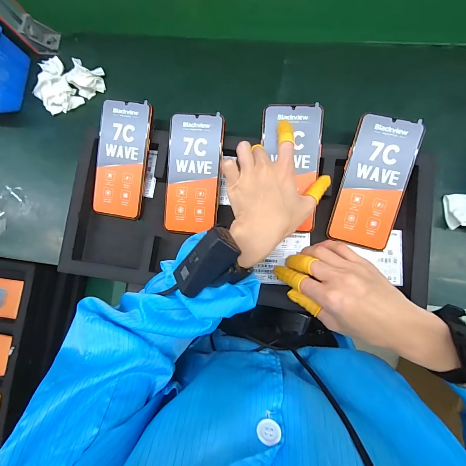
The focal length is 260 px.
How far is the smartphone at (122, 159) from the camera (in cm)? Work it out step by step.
Edges: (129, 101), (117, 217)
True size across the view: about 16.7 cm
Size in pixels = sqrt((129 - 117)^2 + (217 - 101)^2) = 117 px
Distance from the camera = focal length * true size / size in pixels = 260 * 16.7 / 117 = 37.1 cm
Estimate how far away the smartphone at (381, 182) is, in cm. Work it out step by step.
Edges: (396, 119), (353, 245)
True size across the view: about 16.8 cm
Size in pixels = sqrt((396 - 353)^2 + (245 - 119)^2) = 133 px
Distance from the camera = focal length * true size / size in pixels = 260 * 16.8 / 133 = 32.8 cm
